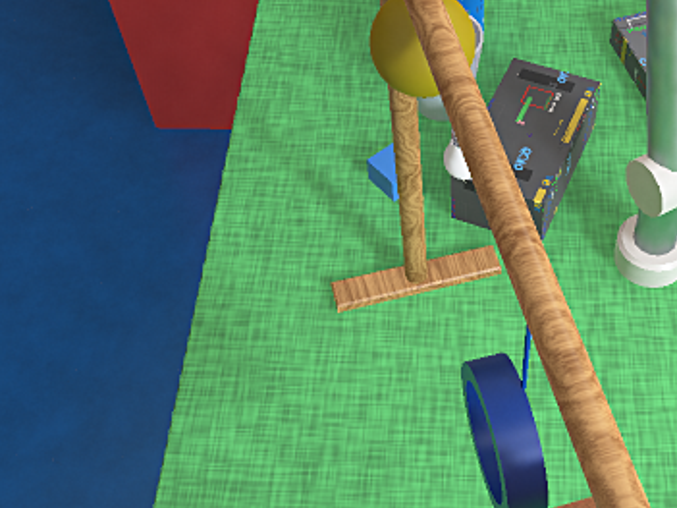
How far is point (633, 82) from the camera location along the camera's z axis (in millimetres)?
1093

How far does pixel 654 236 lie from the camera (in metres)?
0.89

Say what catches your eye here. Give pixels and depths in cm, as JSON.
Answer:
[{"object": "box", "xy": [535, 138], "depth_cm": 97.0}]

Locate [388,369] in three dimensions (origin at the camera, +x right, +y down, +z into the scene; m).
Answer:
(0.046, 0.105, 0.911)

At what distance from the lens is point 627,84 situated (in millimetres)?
1092

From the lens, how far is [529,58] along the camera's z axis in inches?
44.46

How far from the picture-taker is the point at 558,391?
1.406ft

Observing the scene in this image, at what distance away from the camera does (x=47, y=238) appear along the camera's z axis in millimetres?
2132

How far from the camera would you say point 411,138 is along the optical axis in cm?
79.3

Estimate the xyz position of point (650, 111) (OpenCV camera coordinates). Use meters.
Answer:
(0.254, -0.117, 0.802)

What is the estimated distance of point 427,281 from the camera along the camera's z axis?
0.95m
